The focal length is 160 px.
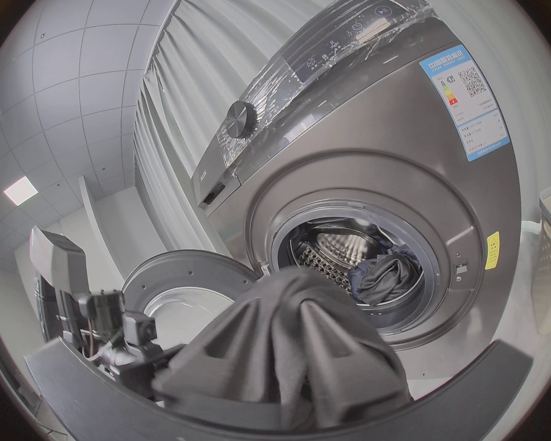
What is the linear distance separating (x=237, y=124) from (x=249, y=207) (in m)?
0.154

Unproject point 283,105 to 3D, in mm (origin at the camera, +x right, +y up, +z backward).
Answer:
(10, 144, -171)

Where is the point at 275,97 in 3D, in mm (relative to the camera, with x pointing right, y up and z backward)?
(0, 161, -174)

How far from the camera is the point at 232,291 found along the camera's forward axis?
0.350m

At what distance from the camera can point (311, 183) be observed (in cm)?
22.1

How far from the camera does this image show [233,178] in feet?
0.965

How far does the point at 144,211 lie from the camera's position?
2.985 m

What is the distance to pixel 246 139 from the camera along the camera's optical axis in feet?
0.750

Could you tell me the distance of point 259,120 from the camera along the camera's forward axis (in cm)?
20.2

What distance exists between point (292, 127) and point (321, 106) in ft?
0.149

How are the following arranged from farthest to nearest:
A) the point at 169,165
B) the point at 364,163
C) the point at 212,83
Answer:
the point at 169,165
the point at 212,83
the point at 364,163

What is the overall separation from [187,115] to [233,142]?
1.228m

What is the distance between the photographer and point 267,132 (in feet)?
0.675

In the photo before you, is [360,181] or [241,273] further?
[241,273]

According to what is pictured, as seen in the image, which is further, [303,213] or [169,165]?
[169,165]

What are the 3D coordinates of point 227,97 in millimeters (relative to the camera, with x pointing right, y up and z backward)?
(-286, 734, -774)

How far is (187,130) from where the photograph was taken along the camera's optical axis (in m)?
1.083

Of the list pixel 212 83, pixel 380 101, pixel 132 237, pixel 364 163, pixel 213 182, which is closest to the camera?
pixel 380 101

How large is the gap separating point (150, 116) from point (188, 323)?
212.7 cm

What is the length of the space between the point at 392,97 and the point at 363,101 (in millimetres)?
31

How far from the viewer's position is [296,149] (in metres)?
0.198

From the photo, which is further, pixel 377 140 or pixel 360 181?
pixel 360 181

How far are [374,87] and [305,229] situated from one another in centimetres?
54.0
